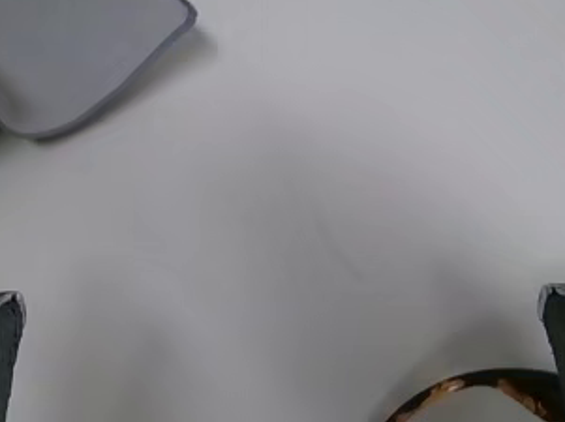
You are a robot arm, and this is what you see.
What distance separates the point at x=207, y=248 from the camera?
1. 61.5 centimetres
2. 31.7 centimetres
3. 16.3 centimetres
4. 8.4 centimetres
3. 16.3 centimetres
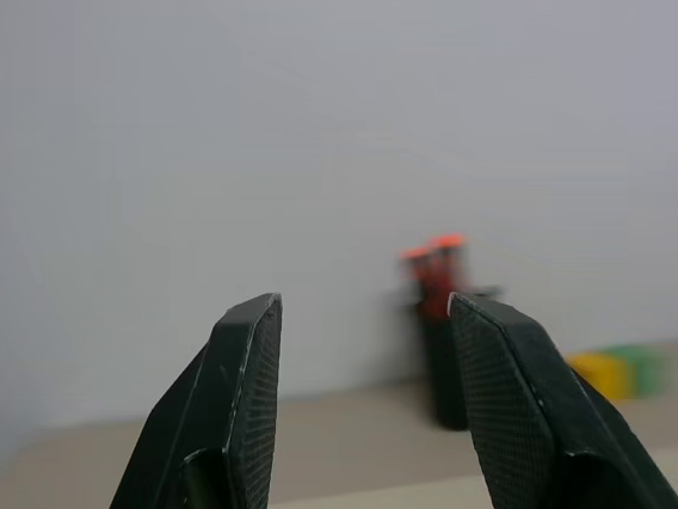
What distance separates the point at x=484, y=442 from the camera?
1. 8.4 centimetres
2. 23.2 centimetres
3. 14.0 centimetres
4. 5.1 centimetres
1. 8.4 centimetres
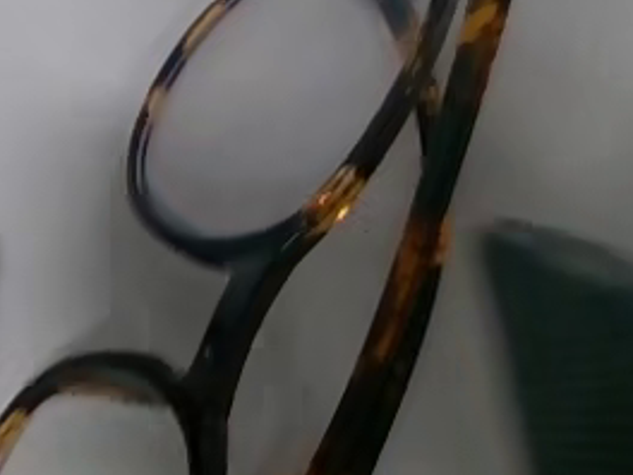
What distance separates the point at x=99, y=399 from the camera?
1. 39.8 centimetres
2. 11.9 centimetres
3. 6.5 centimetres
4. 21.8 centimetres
2. 11.9 centimetres
